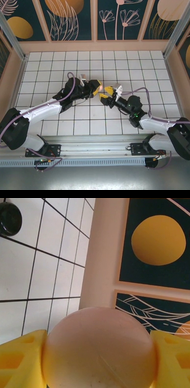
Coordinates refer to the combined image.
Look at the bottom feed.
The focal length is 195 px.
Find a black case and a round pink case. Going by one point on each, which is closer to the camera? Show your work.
Black case: at (7, 218), depth ≈ 27.4 cm
Round pink case: at (99, 349), depth ≈ 7.4 cm
Depths: 7.4 < 27.4
Answer: round pink case
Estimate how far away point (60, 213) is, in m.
0.455
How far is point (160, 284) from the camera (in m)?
0.655
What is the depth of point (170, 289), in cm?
64.5
